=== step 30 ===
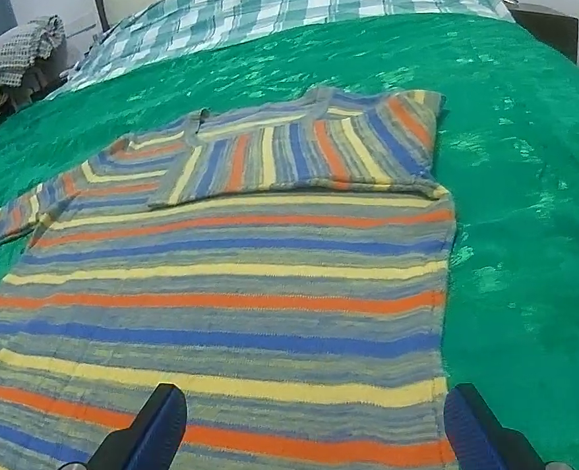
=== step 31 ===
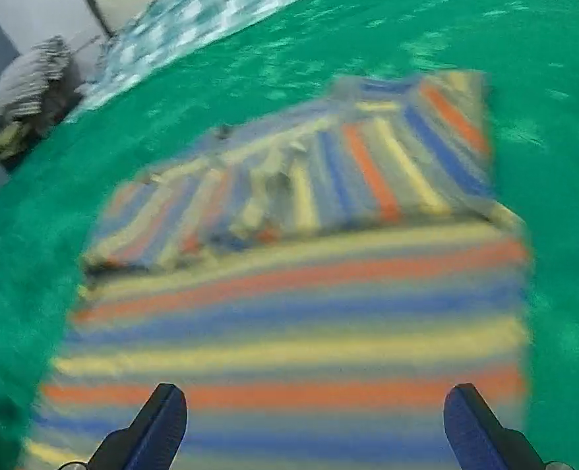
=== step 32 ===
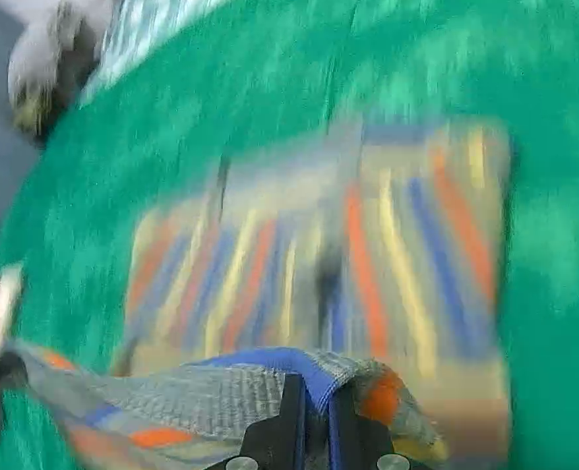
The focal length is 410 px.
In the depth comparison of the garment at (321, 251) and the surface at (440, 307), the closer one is the surface at (440, 307).
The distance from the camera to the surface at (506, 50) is 30.5 cm.
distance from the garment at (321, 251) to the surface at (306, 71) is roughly 26.7 cm
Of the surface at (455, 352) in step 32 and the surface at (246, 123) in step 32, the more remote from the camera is the surface at (246, 123) in step 32.
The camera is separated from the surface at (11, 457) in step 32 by 52.0 cm.
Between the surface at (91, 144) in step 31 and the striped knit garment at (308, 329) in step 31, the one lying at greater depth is the surface at (91, 144) in step 31.
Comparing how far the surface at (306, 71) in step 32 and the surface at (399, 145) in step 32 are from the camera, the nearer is the surface at (399, 145) in step 32.
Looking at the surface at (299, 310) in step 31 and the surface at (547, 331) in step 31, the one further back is the surface at (299, 310) in step 31.
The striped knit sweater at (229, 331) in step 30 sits 21.4 cm from the camera.
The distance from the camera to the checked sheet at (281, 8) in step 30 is 129.3 cm.
